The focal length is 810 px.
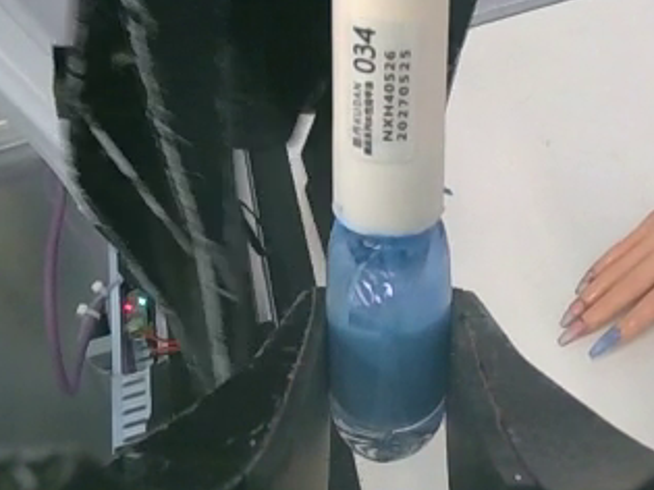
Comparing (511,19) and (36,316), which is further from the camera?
(511,19)

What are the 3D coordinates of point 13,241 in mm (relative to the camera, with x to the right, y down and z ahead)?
(-278, -4, 748)

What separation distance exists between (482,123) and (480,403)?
0.64 m

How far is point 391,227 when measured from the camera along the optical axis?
11.7 centimetres

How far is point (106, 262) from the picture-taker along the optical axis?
2.325 ft

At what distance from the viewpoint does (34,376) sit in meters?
0.65

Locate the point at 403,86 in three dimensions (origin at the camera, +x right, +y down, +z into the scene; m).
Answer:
(0.010, -0.021, 0.107)

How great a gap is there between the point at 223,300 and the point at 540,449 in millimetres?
103

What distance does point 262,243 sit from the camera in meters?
0.68

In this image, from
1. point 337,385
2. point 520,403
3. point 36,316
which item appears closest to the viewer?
point 520,403

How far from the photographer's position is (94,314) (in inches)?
26.58

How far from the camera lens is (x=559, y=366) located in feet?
1.82

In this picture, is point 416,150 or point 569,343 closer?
point 416,150

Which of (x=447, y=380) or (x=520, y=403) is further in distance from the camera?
(x=447, y=380)

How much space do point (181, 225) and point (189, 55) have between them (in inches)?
1.86

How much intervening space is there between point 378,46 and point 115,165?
0.10 meters

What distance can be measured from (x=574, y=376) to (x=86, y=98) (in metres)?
0.44

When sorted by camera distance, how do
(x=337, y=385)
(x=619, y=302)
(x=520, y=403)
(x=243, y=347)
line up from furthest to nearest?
1. (x=619, y=302)
2. (x=243, y=347)
3. (x=337, y=385)
4. (x=520, y=403)

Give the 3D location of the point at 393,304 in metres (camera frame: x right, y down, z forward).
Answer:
(0.010, 0.009, 0.122)

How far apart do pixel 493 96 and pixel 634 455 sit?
67.8cm

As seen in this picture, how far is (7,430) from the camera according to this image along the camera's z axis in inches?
24.77

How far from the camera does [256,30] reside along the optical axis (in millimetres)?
166

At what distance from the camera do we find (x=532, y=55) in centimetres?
74.6
